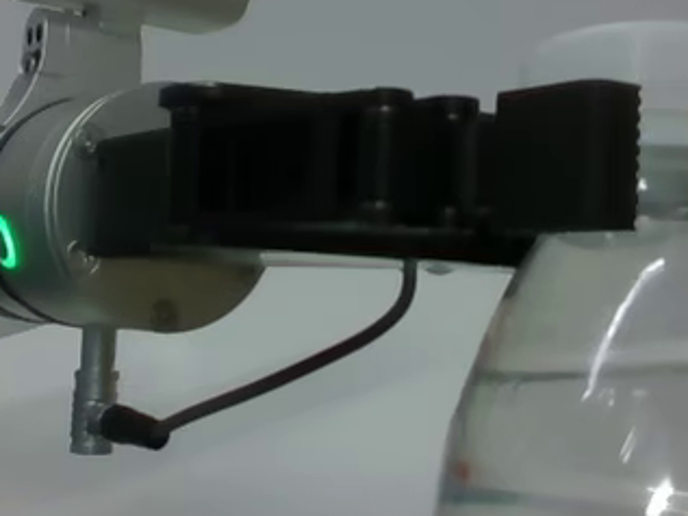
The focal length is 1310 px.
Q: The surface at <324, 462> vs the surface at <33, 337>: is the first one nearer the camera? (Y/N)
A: Y
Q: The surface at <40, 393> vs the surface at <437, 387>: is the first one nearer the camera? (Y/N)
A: N
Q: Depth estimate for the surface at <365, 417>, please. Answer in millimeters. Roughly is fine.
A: Roughly 590 mm
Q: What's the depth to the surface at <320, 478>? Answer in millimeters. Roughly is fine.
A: Roughly 550 mm
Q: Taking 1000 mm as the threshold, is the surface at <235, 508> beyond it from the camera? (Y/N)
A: N
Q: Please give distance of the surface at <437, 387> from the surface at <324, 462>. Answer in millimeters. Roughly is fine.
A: Roughly 71 mm
